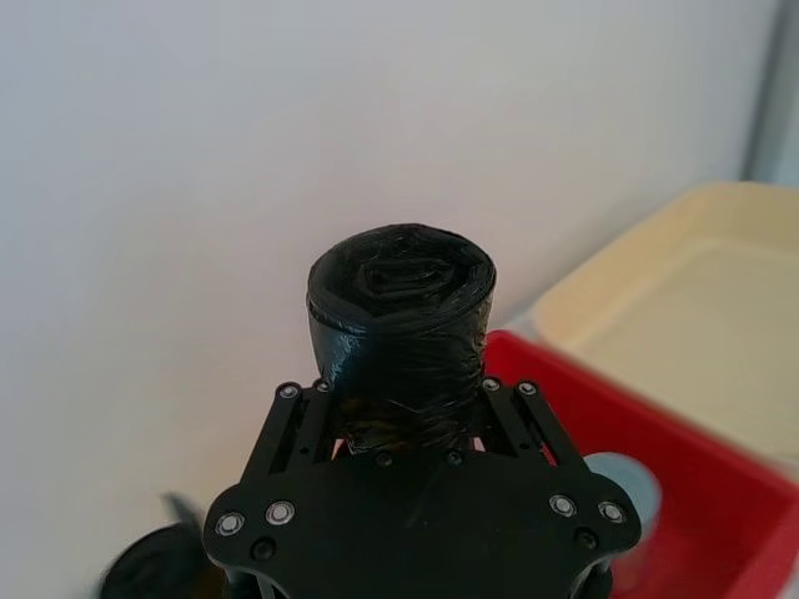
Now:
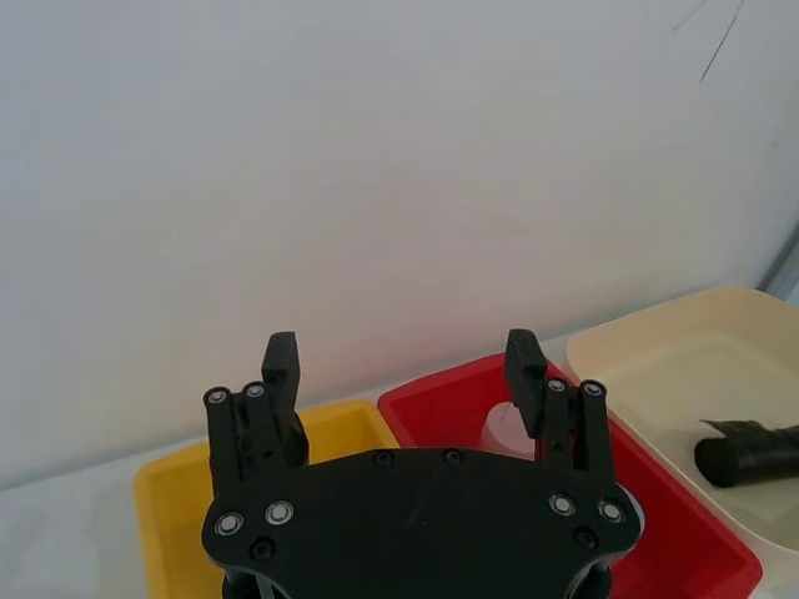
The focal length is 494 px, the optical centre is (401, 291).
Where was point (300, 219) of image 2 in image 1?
[225, 267]
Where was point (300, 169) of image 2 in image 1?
[201, 217]
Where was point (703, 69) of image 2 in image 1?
out of view
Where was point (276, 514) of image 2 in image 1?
on the gripper
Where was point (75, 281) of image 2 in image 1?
[15, 410]
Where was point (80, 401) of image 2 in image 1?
[79, 526]
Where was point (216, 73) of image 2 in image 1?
[67, 153]
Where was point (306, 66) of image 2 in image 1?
[159, 112]
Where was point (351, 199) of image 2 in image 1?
[271, 228]
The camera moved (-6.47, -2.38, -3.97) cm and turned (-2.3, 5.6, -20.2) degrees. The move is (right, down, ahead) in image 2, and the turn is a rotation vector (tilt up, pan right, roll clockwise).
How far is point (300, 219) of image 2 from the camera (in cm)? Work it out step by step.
In image 1: (225, 267)
Lens distortion: small
Corrected for the turn = (225, 267) rotated by (2.3, -5.6, 20.2) degrees = (192, 175)
Disparity in x = 192 − 300 = -108 px
Pixels from centre = 192 − 401 = -209 px
Depth = (focal length × move right − pixels from centre × move ahead) / disparity = (494 × (-6.47) − (-209) × (-3.97)) / (-108) = (-3196.18 − 829.73) / (-108) = -4025.91 / (-108) = 37.3 cm
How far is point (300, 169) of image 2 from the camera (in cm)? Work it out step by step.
In image 1: (201, 217)
Lens distortion: small
Corrected for the turn = (201, 217) rotated by (2.3, -5.6, 20.2) degrees = (185, 116)
Disparity in x = 185 − 300 = -115 px
Pixels from centre = 185 − 401 = -216 px
Depth = (focal length × move right − pixels from centre × move ahead) / disparity = (494 × (-6.47) − (-216) × (-3.97)) / (-115) = (-3196.18 − 857.52) / (-115) = -4053.7 / (-115) = 35.2 cm
